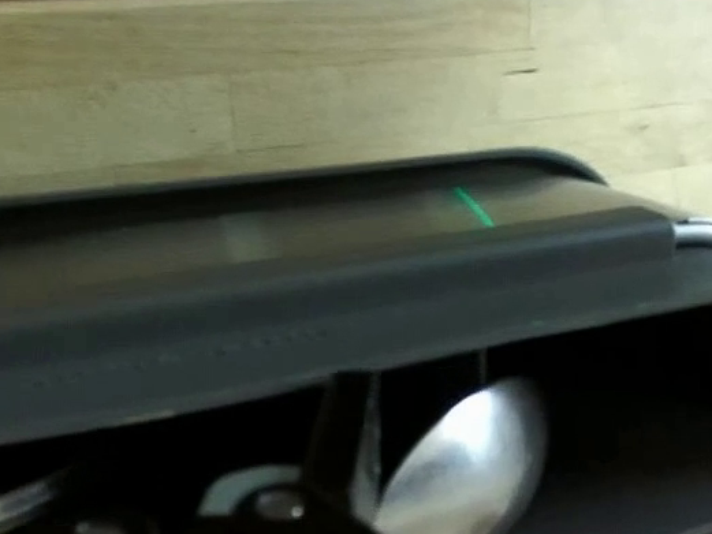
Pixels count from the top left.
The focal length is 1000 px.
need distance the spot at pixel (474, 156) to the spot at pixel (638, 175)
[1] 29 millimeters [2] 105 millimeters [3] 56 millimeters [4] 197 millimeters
2
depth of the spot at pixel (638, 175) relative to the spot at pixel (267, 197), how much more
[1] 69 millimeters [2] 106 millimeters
2
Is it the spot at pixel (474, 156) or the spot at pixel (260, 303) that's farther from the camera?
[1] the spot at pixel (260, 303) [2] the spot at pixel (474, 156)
2
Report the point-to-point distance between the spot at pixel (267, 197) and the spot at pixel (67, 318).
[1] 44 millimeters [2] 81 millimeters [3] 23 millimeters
2
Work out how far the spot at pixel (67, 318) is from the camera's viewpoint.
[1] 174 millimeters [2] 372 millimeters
1
